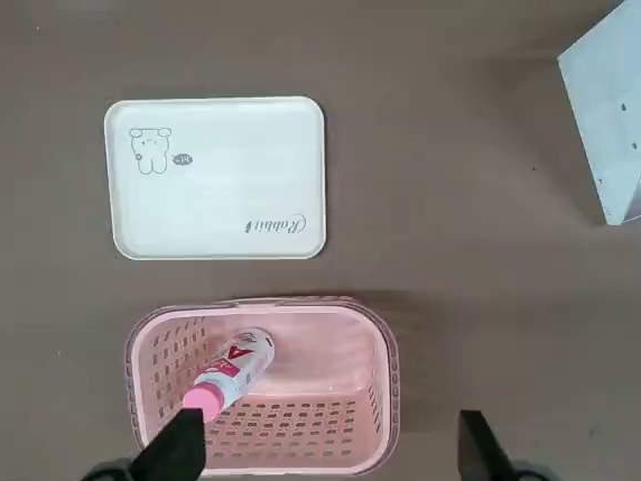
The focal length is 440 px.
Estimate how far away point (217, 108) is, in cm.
59.7
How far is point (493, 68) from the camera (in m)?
0.579
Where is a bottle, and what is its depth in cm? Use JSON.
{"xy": [230, 370], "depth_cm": 49.3}
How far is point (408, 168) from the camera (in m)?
0.601
